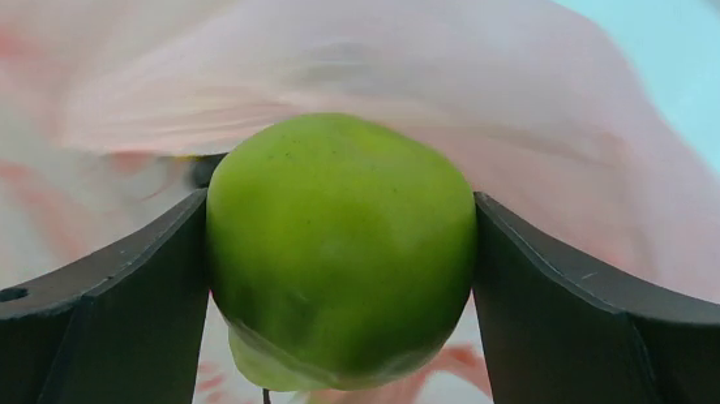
Prompt: Please work out how wide the green fruit is. (Unit: meters)
Response: That'd be about 0.07 meters.

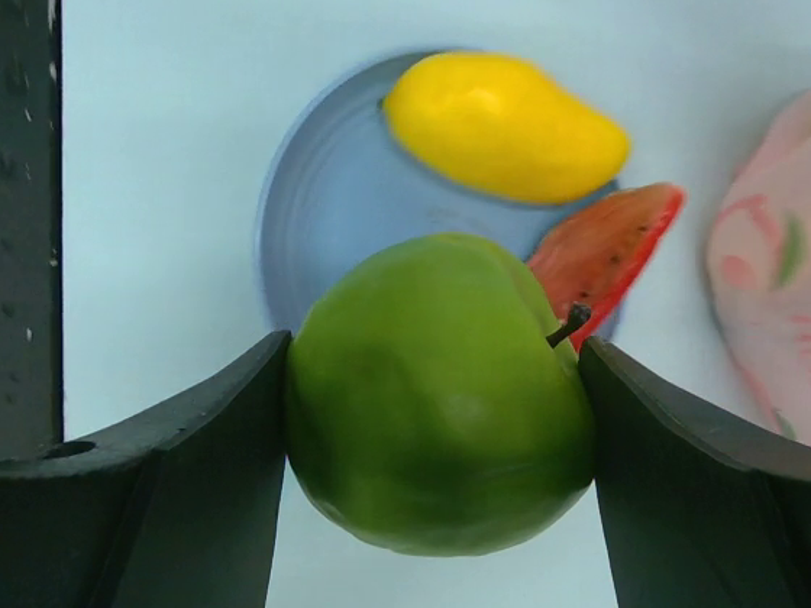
Prompt: Please work out how wide the yellow oval plastic fruit is. (Unit: meters)
Response: That'd be about 0.06 meters.

